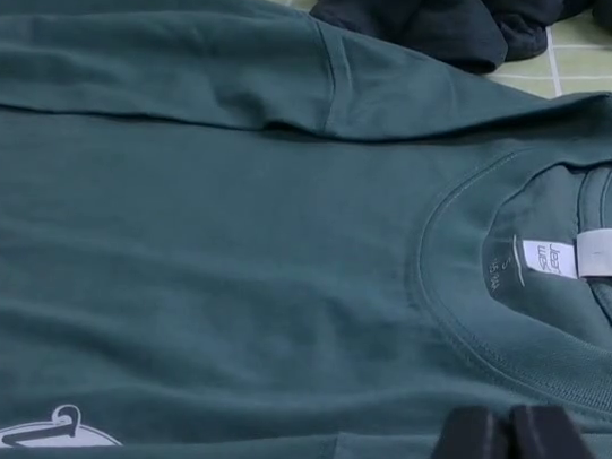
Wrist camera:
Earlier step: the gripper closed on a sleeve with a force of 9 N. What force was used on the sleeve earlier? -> The gripper used a force of 9 N.
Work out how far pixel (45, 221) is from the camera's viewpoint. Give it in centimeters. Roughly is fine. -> 42
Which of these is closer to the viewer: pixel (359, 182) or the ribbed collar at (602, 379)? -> ribbed collar at (602, 379)
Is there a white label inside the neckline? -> Yes, a white label is visible inside the neckline.
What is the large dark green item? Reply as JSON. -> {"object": "shirt"}
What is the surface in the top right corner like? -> It is light green with pale lines across it.
